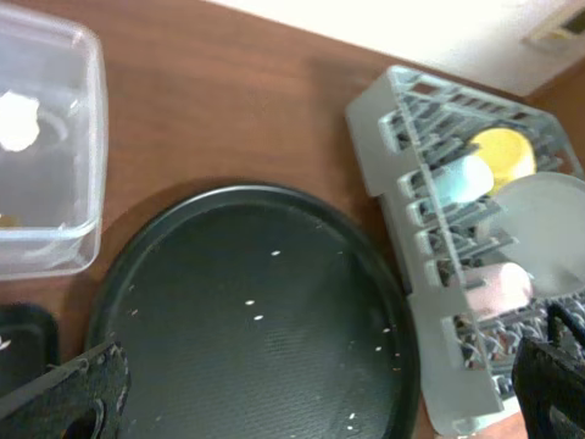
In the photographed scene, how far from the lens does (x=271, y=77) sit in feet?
1.91

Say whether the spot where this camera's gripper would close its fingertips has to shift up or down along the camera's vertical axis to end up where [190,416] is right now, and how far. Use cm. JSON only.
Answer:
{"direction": "down", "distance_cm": 14.1}

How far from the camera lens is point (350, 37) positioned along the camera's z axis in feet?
2.32

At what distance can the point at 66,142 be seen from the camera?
0.40 metres

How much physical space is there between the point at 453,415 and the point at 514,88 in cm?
85.6

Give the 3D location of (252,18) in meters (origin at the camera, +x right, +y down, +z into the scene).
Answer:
(-0.060, -0.308, 0.613)

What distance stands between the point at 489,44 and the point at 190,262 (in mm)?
760

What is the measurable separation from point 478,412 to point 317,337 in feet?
0.64

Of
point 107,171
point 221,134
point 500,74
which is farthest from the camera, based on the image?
point 500,74

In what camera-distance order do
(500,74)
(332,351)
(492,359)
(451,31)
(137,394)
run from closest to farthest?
(137,394)
(332,351)
(492,359)
(451,31)
(500,74)

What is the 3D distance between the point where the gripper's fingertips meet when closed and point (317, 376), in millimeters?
359

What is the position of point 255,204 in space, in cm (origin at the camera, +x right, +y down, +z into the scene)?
(-4.3, -1.8, 47.1)

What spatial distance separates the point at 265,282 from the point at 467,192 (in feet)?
1.03

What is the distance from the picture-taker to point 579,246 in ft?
1.76

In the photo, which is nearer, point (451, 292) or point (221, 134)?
point (451, 292)

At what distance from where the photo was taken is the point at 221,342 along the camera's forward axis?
1.295 feet

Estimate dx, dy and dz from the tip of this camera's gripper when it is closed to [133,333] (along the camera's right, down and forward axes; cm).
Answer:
(-14.7, 6.7, 26.6)

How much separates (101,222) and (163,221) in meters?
0.06

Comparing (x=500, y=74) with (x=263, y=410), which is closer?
(x=263, y=410)

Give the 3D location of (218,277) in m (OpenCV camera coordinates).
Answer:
(-0.076, 0.060, 0.419)

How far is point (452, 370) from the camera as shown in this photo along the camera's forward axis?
448 mm

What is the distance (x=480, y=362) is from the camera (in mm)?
420

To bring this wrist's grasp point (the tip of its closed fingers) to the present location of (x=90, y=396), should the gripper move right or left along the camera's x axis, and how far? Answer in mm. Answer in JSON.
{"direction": "left", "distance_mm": 48}

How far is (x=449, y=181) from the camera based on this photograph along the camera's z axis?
54.9cm

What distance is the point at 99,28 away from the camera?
1.567 feet

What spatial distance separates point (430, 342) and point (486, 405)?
92mm

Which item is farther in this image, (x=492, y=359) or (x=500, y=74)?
(x=500, y=74)
